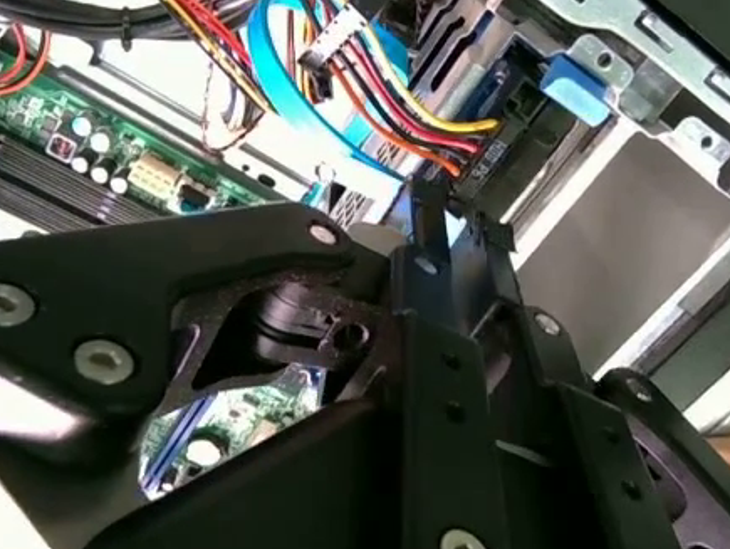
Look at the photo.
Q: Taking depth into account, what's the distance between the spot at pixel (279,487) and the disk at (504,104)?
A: 12 cm
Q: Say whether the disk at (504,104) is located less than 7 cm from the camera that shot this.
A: no
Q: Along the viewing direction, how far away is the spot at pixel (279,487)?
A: 7 cm
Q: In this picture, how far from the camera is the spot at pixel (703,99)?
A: 15 cm
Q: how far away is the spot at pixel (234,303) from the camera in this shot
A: 10 cm
